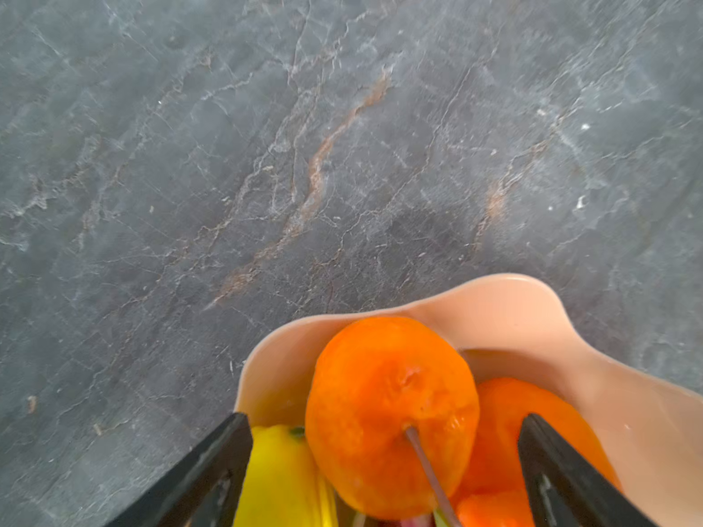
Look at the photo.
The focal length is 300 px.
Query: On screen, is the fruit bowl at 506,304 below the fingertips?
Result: No.
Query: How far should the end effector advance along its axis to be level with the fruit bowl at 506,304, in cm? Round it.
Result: Looks like 4 cm.
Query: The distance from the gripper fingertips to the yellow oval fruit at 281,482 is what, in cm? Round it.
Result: 4 cm away.
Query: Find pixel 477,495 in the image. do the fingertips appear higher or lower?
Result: The fingertips are higher in the image.
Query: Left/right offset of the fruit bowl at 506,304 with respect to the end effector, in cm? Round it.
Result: Around 5 cm right.
